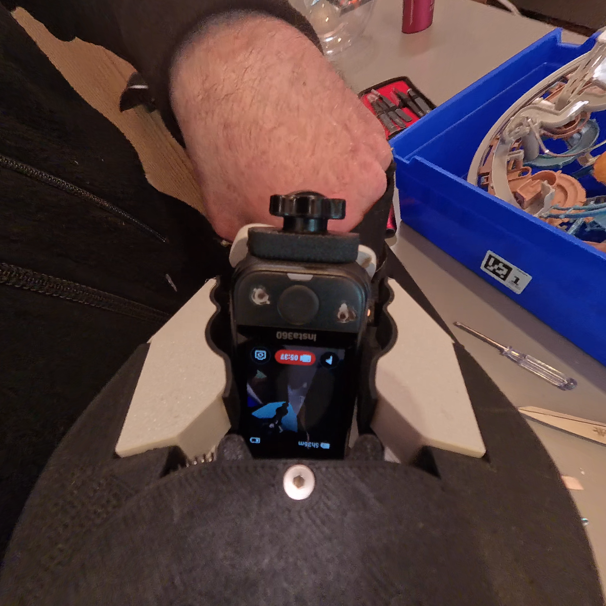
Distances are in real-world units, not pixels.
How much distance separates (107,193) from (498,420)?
0.256m

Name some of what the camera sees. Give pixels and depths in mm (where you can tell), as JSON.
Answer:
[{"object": "black clamp knob", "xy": [307, 208], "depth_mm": 88}, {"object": "clear-handled screwdriver", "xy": [527, 362]}, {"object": "blue bin", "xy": [463, 209], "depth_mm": 226}, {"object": "clear glass vessel", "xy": [341, 20]}, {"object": "magenta cylinder", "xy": [417, 10], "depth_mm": 514}]

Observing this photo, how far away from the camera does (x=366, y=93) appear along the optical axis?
47.2cm

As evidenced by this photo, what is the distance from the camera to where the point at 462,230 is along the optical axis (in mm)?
245

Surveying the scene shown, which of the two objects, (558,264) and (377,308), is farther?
(558,264)

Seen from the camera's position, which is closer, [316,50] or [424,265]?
[316,50]

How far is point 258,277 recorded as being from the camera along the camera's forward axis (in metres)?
0.088

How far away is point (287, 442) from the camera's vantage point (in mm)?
96

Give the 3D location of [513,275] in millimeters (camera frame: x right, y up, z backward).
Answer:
(183, 24, -228)

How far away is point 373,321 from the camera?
0.422 ft

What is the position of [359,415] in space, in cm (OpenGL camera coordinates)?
(2.1, -4.1, -9.5)

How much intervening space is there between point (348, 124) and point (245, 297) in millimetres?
96

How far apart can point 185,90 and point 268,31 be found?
4.6 centimetres

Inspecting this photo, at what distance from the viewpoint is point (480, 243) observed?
0.777 feet

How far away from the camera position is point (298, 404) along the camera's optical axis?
97 millimetres

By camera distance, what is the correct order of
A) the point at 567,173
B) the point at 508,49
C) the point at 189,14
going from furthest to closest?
the point at 508,49 → the point at 567,173 → the point at 189,14

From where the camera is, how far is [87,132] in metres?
0.194

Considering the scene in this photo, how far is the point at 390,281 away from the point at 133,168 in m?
0.241
